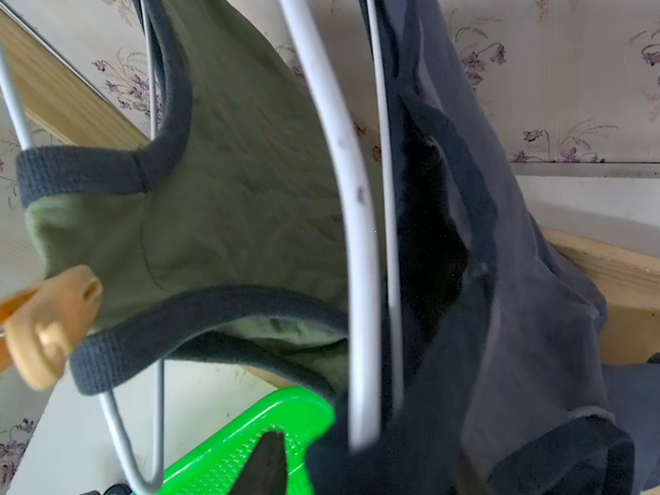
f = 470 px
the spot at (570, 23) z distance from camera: 40.5 centimetres
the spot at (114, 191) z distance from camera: 17.4 centimetres
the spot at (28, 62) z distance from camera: 35.3 centimetres
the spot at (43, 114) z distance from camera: 38.0 centimetres
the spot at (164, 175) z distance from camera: 21.6 centimetres
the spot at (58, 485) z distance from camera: 60.7 centimetres
